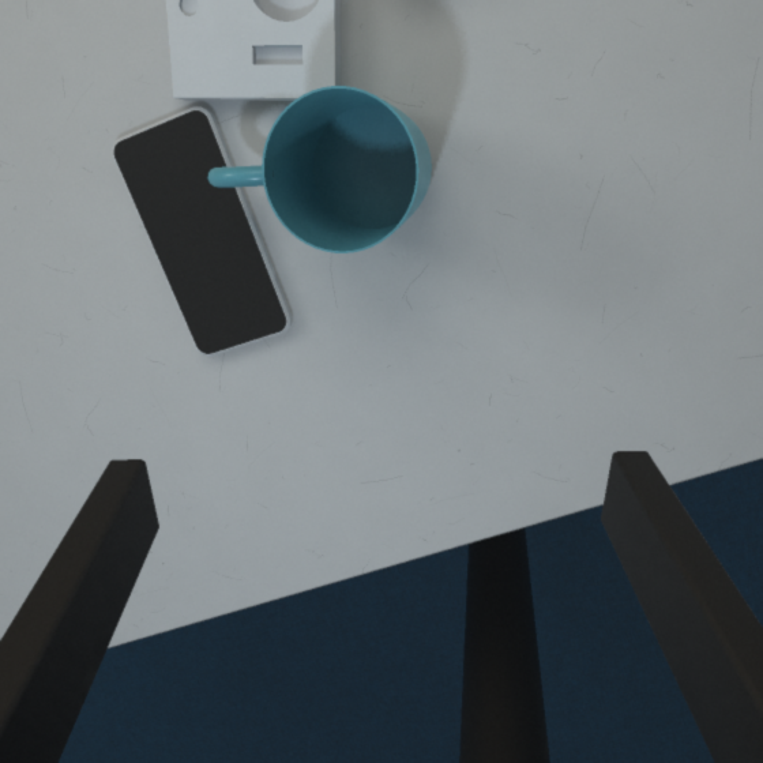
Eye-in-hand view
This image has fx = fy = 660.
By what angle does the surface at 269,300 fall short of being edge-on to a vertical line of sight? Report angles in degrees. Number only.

90

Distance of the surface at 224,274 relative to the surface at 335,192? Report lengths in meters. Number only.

0.089

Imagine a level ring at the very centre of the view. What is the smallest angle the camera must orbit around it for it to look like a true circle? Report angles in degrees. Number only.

21

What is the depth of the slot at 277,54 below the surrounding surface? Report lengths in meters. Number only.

0.006

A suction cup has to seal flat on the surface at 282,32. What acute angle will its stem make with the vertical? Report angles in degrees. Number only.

0

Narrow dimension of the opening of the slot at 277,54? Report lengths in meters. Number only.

0.010

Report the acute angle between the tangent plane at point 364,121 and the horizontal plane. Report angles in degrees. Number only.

0

